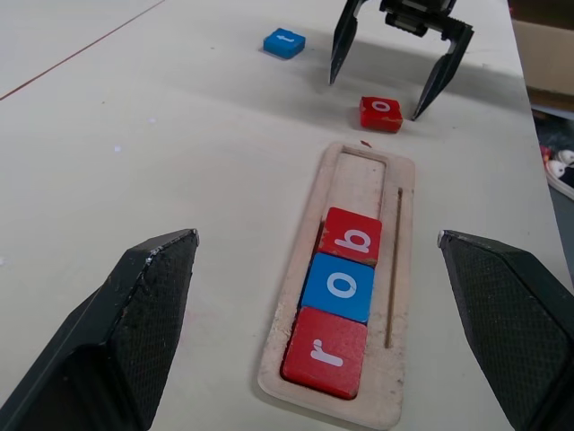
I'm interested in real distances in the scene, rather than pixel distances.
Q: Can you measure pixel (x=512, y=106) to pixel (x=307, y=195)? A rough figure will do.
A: It comes to 23 cm.
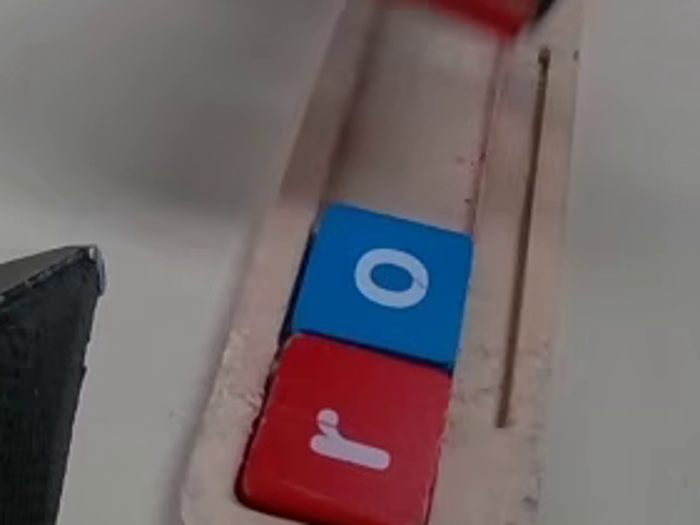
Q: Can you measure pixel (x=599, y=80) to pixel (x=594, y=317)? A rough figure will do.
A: It comes to 7 cm.
